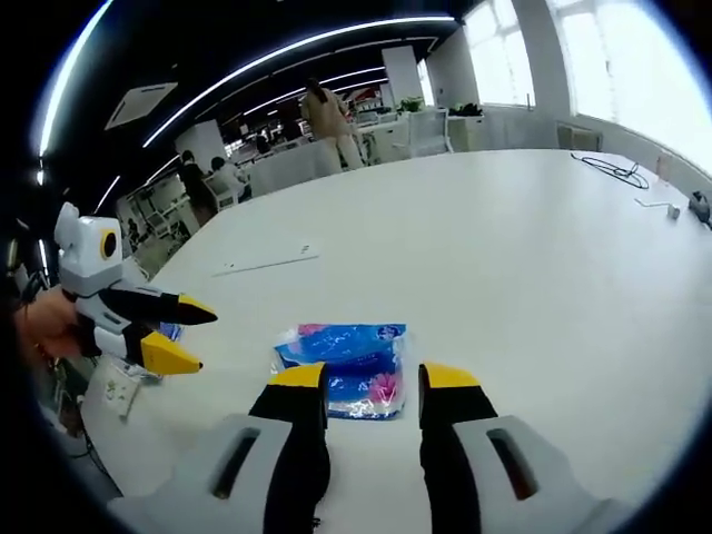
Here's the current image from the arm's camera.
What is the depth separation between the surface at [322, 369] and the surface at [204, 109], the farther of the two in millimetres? Approximately 3558 mm.
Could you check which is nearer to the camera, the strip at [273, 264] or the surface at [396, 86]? The strip at [273, 264].
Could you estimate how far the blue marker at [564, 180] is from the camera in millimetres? Not found.
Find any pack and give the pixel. [345, 354]
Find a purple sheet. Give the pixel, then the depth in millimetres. Purple sheet not visible.
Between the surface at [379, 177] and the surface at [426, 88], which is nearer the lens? The surface at [379, 177].
